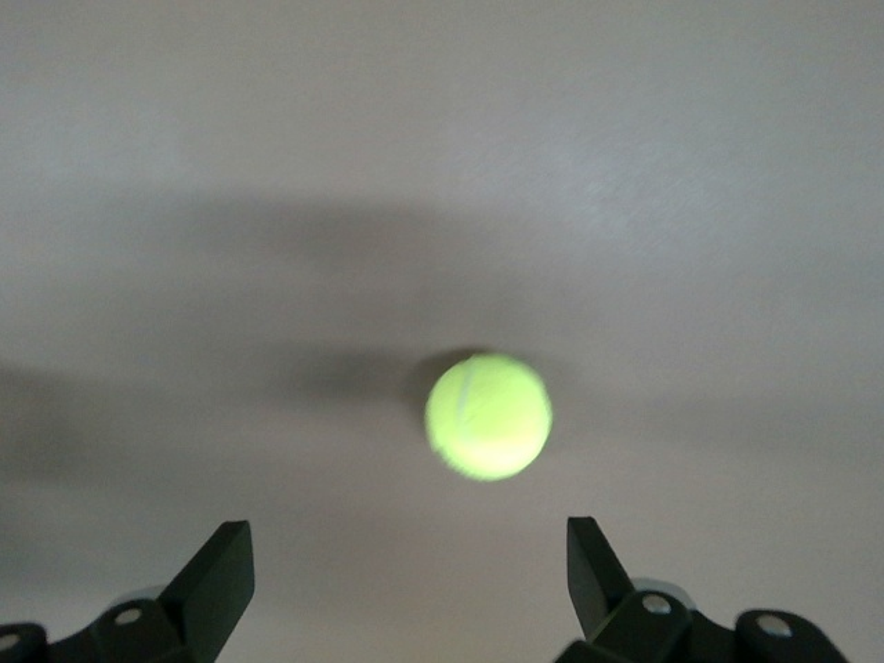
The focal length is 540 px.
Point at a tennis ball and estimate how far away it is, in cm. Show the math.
Position in the image: (489, 410)
Edges: (444, 461), (533, 372)
Size in the image = √((533 − 444)² + (461 − 372)²) = 126 px
Real size ≈ 6.8 cm
Depth = focal length × real size / size in the image = 540 × 6.8 / 126 = 29.1 cm
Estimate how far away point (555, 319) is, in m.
0.316
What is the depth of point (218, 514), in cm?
35.8
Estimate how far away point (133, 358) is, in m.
0.336
